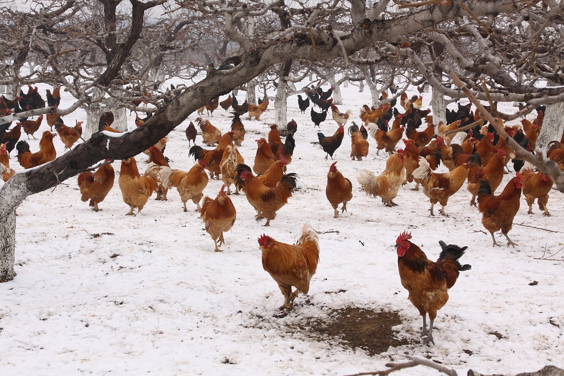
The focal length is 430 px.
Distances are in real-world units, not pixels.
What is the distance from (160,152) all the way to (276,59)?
7104 millimetres

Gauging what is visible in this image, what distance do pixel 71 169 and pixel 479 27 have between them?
5.16m

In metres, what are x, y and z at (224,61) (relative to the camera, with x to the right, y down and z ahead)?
(-0.58, -1.27, 4.29)

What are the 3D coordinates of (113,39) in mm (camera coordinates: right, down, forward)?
(-4760, -4191, 12062)

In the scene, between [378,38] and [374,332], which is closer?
[378,38]

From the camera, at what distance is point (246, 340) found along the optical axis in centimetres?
442

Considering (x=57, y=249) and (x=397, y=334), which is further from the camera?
(x=57, y=249)

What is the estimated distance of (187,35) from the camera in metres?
25.8

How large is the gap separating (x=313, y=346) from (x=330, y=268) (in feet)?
6.53

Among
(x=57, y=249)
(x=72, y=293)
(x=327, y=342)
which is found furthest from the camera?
(x=57, y=249)

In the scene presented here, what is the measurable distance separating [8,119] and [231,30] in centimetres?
298

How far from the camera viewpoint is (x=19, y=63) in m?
9.17

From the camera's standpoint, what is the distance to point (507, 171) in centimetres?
1194

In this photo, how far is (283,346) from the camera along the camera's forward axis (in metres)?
4.29

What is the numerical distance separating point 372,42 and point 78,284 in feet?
14.8

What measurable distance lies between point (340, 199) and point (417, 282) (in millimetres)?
4253

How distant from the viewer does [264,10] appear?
618 cm

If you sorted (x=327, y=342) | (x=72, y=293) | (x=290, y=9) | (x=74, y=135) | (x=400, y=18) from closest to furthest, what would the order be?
(x=400, y=18) < (x=327, y=342) < (x=72, y=293) < (x=290, y=9) < (x=74, y=135)

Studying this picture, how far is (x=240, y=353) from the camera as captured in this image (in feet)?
13.5

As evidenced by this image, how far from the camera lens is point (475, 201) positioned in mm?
9414

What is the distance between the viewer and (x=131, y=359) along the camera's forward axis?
3906mm

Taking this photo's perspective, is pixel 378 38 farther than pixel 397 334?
No

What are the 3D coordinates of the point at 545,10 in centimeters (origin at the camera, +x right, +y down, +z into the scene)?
(402, -271, 654)
